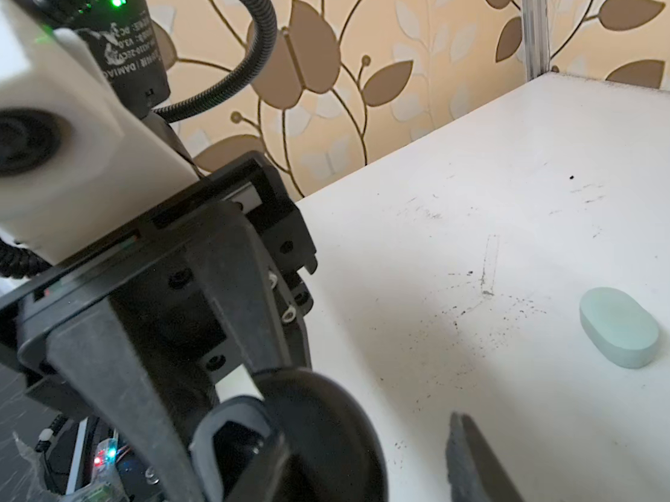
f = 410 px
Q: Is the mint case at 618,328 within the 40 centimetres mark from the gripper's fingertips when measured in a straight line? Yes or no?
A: Yes.
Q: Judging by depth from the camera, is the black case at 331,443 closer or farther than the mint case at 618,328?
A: Closer.
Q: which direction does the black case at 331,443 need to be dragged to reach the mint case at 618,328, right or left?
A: Right.
